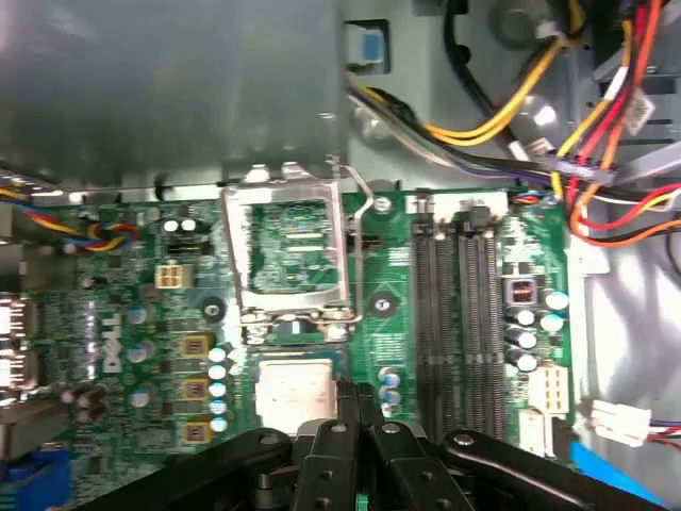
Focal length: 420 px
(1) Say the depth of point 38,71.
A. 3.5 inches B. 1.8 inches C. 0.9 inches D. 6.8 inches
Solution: A. 3.5 inches
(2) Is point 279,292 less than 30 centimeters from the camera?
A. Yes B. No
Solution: A. Yes
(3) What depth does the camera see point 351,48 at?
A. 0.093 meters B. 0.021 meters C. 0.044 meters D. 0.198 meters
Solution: D. 0.198 meters
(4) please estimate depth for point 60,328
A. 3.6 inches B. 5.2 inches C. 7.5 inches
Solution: C. 7.5 inches
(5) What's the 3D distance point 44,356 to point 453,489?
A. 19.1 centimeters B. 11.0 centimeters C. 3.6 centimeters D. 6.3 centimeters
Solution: A. 19.1 centimeters
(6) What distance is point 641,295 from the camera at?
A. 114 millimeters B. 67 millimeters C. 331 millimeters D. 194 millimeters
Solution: D. 194 millimeters
